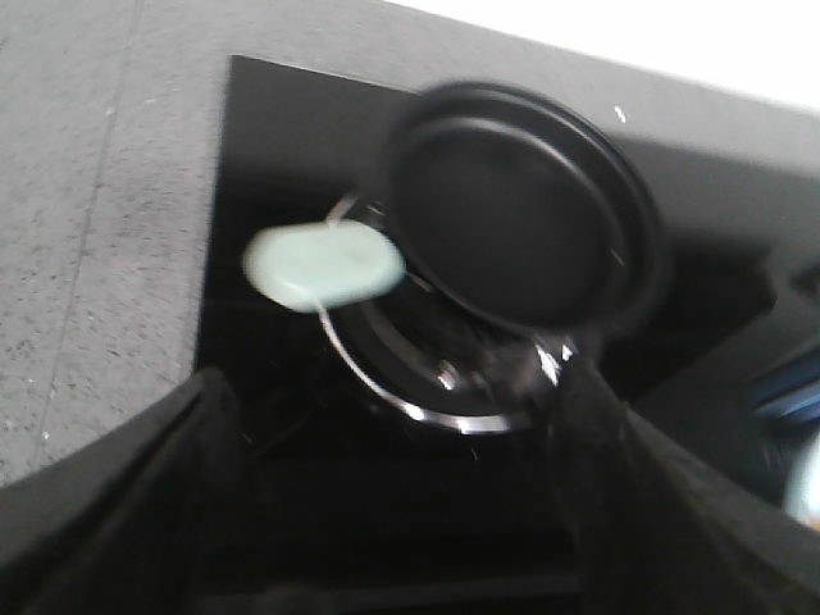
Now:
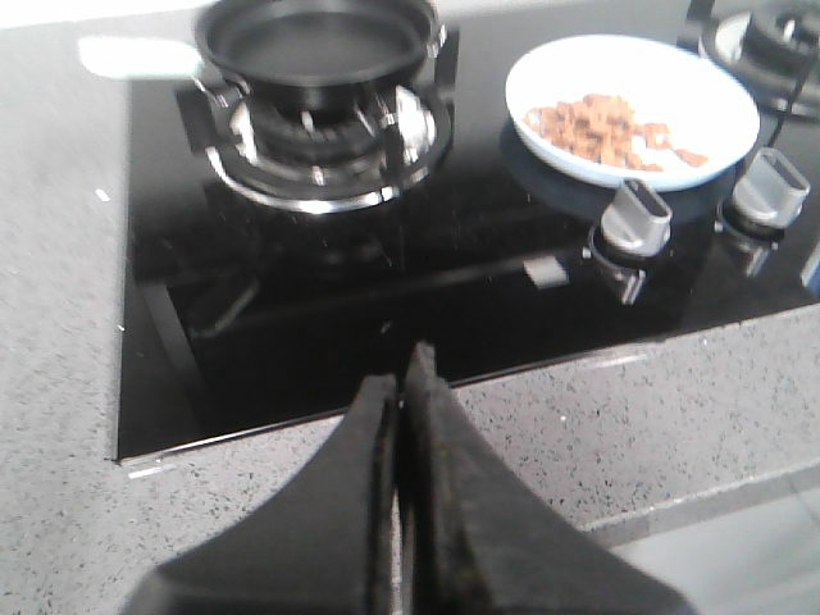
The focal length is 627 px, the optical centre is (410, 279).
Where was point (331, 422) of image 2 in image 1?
out of view
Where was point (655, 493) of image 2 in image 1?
out of view
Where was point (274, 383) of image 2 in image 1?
out of view
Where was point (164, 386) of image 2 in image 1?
out of view
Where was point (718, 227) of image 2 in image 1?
out of view
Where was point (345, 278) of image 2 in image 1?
[453, 554]
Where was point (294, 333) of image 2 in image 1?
out of view
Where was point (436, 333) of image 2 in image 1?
out of view
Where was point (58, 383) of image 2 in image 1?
out of view
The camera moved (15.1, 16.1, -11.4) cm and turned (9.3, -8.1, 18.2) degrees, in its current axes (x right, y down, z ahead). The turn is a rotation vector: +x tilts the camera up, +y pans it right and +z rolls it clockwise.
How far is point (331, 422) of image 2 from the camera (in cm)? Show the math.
Same point in image 1: out of view, so can't triangulate
Estimated depth ≈ 32.3 cm
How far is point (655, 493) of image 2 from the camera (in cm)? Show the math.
Same point in image 1: out of view, so can't triangulate
Estimated depth ≈ 29.7 cm
